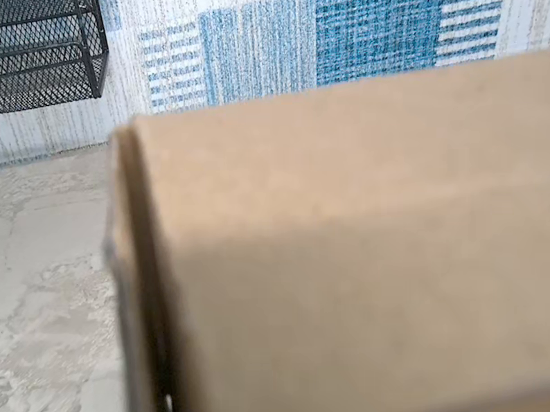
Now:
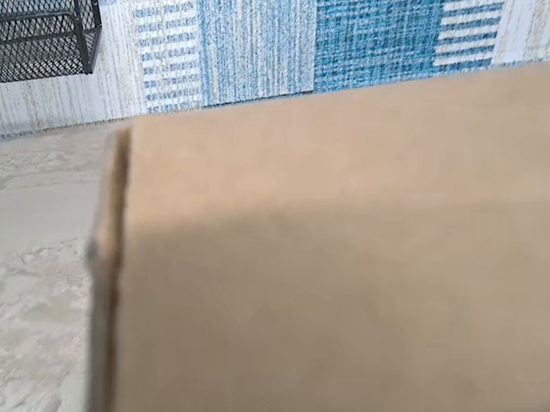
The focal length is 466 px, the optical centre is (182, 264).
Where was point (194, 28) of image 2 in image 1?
[197, 46]
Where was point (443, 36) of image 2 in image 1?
[443, 37]
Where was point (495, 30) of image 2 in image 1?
[495, 28]
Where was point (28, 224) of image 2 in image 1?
[45, 242]
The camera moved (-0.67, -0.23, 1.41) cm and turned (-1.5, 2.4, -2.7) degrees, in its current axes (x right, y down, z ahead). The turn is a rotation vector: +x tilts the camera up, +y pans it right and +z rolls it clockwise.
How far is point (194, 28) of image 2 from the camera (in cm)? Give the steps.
Same point in image 1: (197, 46)
Lens distortion: small, but non-square pixels can throw off triangulation
Depth: about 49.4 cm
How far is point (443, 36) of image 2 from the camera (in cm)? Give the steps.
Same point in image 1: (443, 37)
Lens distortion: small, but non-square pixels can throw off triangulation
Depth: about 51.7 cm
